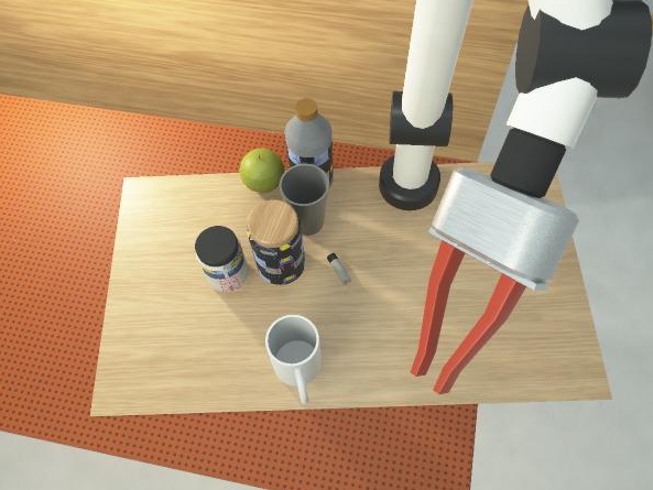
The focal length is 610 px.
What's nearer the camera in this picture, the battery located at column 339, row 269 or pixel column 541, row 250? pixel column 541, row 250
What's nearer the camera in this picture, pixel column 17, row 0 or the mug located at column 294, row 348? the mug located at column 294, row 348
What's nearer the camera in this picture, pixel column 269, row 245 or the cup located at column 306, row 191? pixel column 269, row 245
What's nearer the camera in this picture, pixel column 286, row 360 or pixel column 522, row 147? pixel column 522, row 147
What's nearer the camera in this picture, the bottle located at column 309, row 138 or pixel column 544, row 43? pixel column 544, row 43
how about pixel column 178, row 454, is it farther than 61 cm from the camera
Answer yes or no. yes
